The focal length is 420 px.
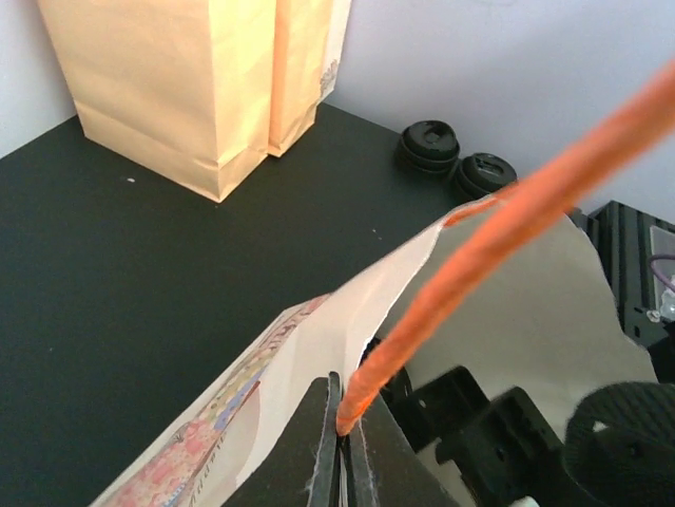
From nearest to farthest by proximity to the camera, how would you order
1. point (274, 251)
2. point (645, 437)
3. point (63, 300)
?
point (645, 437) < point (63, 300) < point (274, 251)

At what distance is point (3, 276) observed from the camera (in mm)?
398

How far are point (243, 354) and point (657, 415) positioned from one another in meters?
0.331

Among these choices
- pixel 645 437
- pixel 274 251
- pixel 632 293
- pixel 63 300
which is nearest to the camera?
pixel 645 437

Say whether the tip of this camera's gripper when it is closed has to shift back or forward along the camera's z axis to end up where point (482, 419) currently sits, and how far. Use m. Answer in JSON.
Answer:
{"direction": "forward", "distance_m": 0.048}

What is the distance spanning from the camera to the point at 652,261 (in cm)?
57.3

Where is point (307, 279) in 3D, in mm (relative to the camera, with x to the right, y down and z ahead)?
(-34, 25, 460)

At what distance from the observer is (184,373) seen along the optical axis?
0.373m

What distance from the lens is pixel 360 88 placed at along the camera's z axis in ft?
2.290

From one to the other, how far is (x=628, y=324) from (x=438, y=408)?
447 mm

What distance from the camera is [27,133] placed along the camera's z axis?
505mm

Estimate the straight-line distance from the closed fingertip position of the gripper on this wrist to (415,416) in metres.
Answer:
0.075

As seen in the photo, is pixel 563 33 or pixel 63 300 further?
pixel 563 33

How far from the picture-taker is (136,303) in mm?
406

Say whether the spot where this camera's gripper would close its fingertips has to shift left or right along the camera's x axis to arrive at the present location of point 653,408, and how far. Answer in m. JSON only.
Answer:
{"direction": "right", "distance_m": 0.090}

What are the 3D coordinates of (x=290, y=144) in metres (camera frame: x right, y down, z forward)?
(-0.068, -0.160, 0.588)

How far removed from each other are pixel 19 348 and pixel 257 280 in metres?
0.220

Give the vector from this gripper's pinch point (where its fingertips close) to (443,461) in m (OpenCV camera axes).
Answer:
(0.035, 0.036, 0.043)

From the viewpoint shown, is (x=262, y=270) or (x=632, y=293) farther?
(x=632, y=293)

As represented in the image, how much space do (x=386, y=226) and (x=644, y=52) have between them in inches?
15.28

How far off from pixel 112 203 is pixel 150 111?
11.5cm

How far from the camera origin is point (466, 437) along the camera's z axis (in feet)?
0.440

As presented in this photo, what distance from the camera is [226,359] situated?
388 millimetres

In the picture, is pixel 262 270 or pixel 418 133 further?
pixel 418 133

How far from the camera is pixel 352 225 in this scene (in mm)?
522

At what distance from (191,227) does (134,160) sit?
5.34 inches

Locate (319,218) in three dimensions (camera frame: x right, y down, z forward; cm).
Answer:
(-2.4, -4.8, 52.0)
